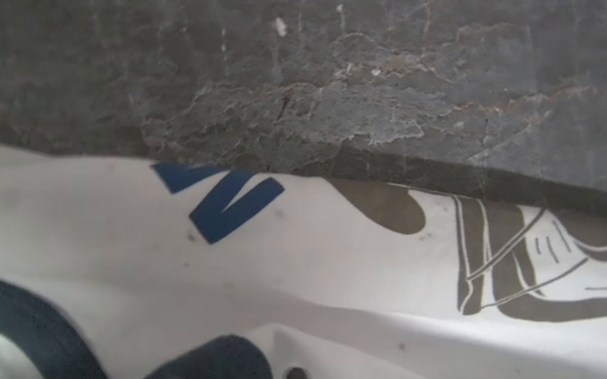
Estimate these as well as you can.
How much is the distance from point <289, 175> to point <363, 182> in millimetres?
25 millimeters

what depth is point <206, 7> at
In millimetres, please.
111 millimeters

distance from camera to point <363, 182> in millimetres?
121 millimeters

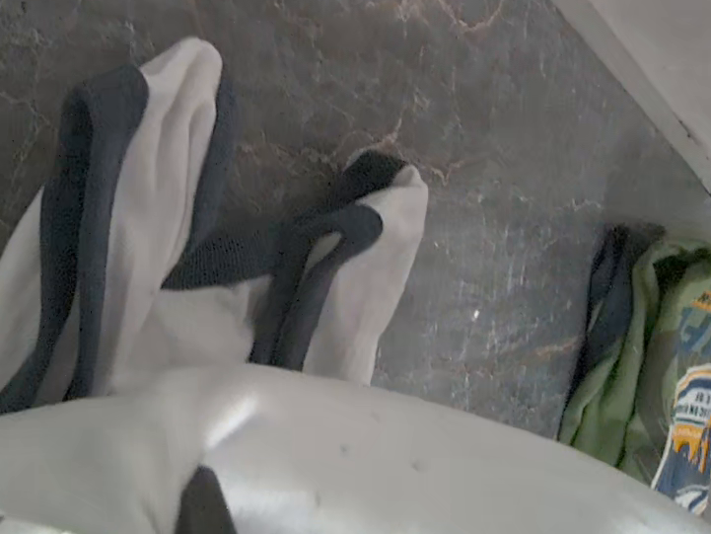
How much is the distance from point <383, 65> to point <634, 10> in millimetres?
232 millimeters

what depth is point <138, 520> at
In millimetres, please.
84 millimeters

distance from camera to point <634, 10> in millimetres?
439 millimeters

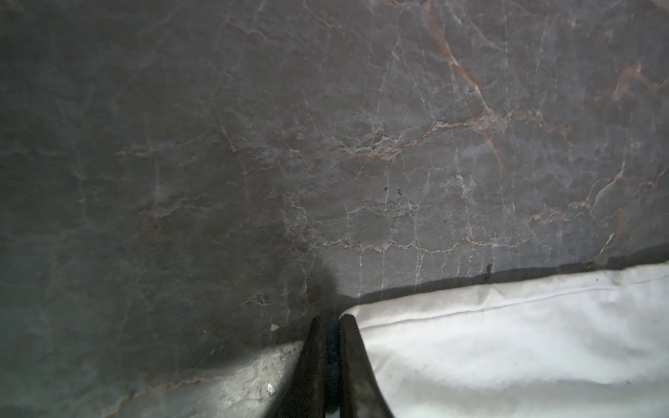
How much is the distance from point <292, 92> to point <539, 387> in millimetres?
193 millimeters

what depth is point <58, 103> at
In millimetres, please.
66 millimeters

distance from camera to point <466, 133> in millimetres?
112 millimeters

